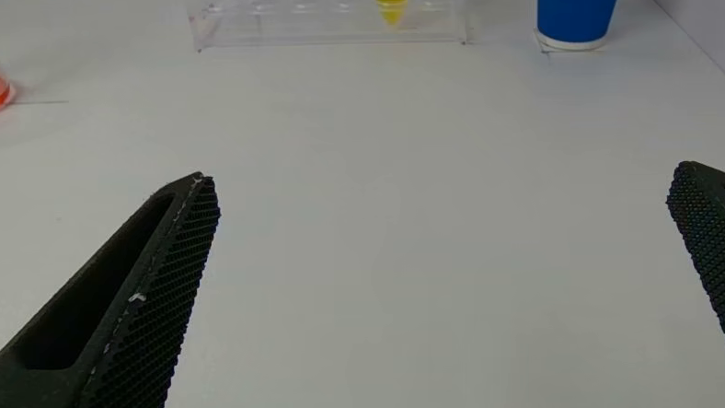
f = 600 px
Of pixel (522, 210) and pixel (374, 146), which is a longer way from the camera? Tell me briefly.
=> Probably pixel (374, 146).
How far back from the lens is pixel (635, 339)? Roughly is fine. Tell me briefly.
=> Roughly 0.26 metres from the viewpoint.
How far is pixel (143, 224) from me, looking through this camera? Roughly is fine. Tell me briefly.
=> The camera is 0.11 metres from pixel (143, 224).
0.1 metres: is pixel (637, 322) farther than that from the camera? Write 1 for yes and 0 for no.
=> 1
